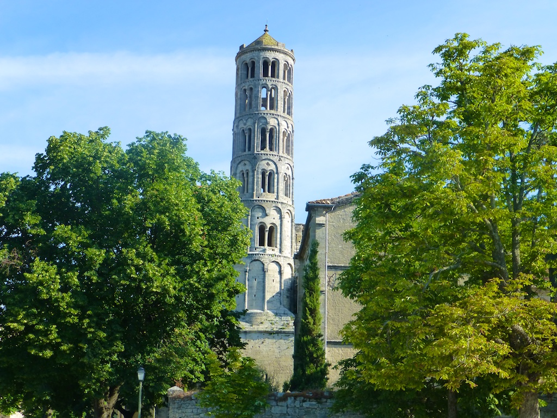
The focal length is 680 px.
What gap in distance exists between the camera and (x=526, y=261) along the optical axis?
58.0 ft

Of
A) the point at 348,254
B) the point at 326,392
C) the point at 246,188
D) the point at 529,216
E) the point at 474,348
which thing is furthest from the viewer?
the point at 246,188

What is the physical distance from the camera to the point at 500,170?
18.1m

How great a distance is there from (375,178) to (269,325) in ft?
113

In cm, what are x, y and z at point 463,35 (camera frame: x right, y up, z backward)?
(504, 471, -1861)

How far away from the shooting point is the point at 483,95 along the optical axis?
1786 centimetres

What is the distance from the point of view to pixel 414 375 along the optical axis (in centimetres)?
1619

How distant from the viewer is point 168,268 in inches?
945

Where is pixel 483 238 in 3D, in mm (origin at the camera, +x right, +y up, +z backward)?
(5513, -798, -18406)

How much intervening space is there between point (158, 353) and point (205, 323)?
7.76 feet

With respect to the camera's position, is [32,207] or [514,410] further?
[32,207]

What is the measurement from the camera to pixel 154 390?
24.6 m

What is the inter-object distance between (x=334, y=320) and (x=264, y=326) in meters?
14.6

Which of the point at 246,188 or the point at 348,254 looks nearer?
the point at 348,254

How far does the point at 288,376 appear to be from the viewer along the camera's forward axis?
161 feet

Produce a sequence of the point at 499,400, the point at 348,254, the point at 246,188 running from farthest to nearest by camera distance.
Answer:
the point at 246,188
the point at 348,254
the point at 499,400

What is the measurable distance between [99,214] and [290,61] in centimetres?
4188

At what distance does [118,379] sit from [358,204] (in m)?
10.9

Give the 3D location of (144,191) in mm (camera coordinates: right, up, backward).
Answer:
(-4997, 639, -25484)

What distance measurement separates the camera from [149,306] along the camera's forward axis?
2523 centimetres

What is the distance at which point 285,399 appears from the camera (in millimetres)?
24641

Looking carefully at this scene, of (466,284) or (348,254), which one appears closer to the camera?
(466,284)

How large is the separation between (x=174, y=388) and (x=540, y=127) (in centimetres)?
1558
